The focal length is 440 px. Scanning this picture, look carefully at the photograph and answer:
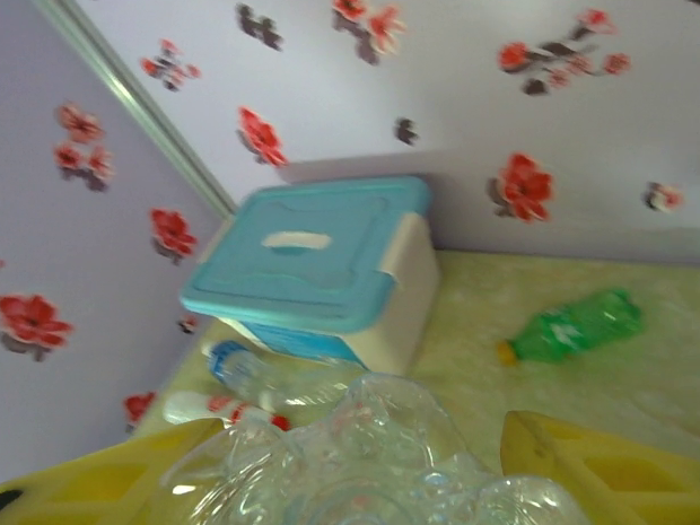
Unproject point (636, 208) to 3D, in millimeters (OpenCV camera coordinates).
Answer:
(349, -66, 527)

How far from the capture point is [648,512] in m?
0.056

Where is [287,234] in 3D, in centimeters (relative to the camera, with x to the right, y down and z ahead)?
(-8.8, -3.9, 61.8)

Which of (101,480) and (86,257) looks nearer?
(101,480)

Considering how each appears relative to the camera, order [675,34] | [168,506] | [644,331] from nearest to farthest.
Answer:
[168,506], [675,34], [644,331]

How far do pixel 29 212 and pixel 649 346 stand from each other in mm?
865

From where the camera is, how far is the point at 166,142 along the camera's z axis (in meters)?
0.819

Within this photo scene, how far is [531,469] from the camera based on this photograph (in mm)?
78

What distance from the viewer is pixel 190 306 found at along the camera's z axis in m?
0.613

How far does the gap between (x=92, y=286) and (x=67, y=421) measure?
0.228m

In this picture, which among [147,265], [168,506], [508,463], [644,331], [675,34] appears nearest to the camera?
[168,506]

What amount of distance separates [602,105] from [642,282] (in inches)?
9.26

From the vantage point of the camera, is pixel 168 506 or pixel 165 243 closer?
pixel 168 506

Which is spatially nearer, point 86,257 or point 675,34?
point 675,34

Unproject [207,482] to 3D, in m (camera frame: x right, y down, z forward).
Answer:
(-0.026, 0.041, 0.081)

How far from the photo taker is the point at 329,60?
1.837 feet

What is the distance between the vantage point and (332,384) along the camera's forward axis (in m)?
0.605

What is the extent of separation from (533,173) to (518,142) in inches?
1.89

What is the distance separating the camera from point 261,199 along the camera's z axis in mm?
718

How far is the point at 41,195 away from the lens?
2.231ft

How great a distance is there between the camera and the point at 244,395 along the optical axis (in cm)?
65.5

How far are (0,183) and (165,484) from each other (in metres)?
0.761

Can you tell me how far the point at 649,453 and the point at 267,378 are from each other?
2.073 ft
